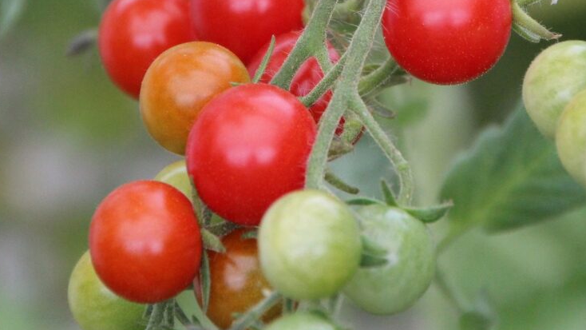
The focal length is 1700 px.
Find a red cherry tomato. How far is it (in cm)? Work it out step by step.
Pixel: (249, 150)
Opposite edges: (215, 212), (283, 90)
Size in the image = √((283 − 215)² + (212 − 90)²) = 140 px
Actual size ≈ 2.4 cm
Depth = focal length × actual size ÷ size in the image = 1700 × 2.4 ÷ 140 = 29.1 cm
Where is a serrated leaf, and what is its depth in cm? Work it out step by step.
Pixel: (510, 180)
Opposite edges: (441, 196), (563, 168)
Size in the image = √((563 − 441)² + (196 − 168)²) = 125 px
Actual size ≈ 3.0 cm
Depth = focal length × actual size ÷ size in the image = 1700 × 3.0 ÷ 125 = 40.8 cm
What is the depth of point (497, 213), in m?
0.41
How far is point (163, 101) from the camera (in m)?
0.32
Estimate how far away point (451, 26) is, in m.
0.31
